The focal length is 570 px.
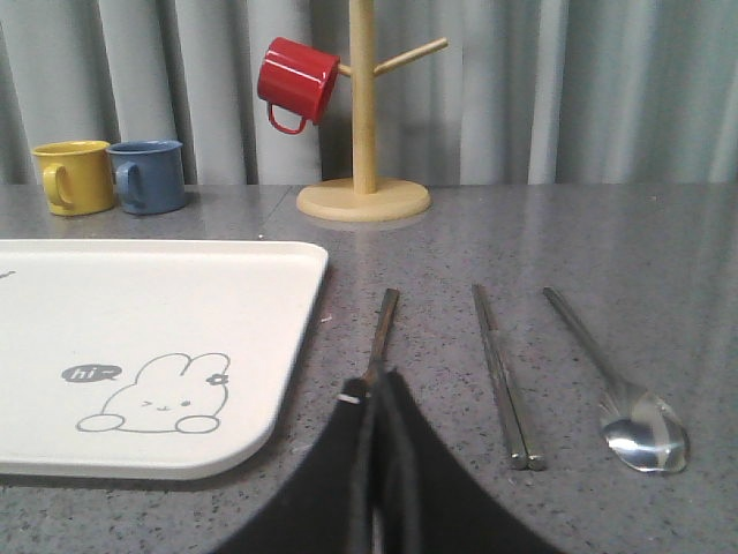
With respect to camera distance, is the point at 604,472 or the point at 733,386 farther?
the point at 733,386

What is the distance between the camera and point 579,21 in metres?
0.638

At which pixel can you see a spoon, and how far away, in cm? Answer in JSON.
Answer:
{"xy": [627, 404], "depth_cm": 28.0}

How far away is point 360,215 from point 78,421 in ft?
1.129

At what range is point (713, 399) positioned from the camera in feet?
0.928

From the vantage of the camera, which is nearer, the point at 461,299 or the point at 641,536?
the point at 641,536

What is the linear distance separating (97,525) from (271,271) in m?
0.244

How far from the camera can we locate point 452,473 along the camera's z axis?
0.256ft

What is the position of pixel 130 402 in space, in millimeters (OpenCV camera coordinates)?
(-117, 69, 286)

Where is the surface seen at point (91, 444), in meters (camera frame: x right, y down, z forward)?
(-0.123, 0.081, 0.257)

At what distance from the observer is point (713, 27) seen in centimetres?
62.8

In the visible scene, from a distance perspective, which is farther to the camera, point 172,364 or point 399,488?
point 172,364

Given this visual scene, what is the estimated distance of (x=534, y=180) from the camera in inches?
27.30

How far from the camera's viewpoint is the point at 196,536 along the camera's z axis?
21.2 centimetres

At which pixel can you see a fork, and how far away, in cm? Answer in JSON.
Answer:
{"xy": [385, 330], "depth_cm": 34.3}

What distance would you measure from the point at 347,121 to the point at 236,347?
16.92 inches

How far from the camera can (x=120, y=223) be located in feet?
1.871

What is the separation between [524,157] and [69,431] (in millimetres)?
577

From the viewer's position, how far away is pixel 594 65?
655 mm
